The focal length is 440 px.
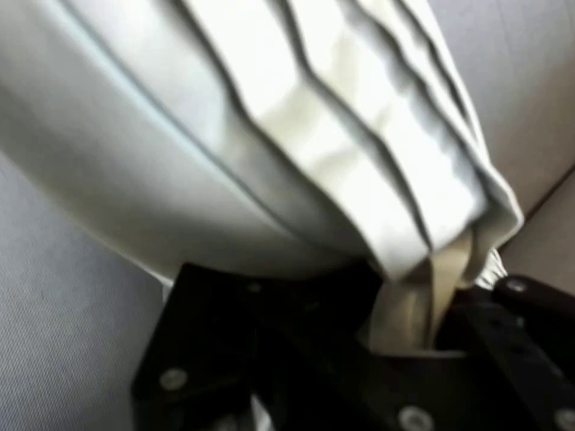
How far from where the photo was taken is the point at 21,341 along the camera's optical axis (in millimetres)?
273

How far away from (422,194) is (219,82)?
0.058 meters

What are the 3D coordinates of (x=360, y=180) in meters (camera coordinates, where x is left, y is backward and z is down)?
(-0.018, -0.107, -0.009)

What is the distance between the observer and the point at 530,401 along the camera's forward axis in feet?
0.238

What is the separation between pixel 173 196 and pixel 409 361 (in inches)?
2.51

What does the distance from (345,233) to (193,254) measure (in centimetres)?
4.3

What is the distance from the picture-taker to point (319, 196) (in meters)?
0.106

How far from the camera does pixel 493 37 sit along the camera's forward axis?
1.632ft

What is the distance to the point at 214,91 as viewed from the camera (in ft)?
0.314

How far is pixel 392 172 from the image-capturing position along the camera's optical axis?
11.1cm

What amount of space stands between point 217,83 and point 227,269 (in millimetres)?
53

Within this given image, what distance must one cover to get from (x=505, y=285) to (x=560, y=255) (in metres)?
0.398

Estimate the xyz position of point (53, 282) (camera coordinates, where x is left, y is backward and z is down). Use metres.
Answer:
(0.149, -0.283, 0.043)

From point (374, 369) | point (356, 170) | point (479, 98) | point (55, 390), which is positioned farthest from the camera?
point (479, 98)

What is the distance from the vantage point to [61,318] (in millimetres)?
285

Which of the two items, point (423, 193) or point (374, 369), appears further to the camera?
point (423, 193)

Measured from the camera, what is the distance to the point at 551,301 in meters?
0.113

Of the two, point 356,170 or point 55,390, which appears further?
point 55,390

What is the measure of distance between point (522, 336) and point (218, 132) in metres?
0.079

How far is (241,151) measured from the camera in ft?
0.331

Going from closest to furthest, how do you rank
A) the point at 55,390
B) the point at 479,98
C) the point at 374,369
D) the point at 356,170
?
the point at 374,369, the point at 356,170, the point at 55,390, the point at 479,98

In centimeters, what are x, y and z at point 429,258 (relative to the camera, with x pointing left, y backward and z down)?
(-3.9, -11.9, 1.2)

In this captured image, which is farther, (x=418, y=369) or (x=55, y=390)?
(x=55, y=390)
